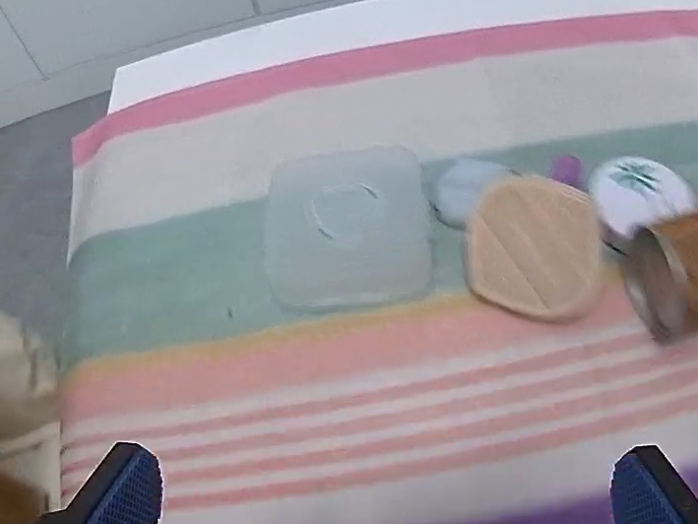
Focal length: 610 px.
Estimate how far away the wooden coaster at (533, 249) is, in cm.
28.1
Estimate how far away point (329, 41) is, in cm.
40.1
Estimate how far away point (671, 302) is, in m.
0.241
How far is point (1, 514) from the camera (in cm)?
25.4
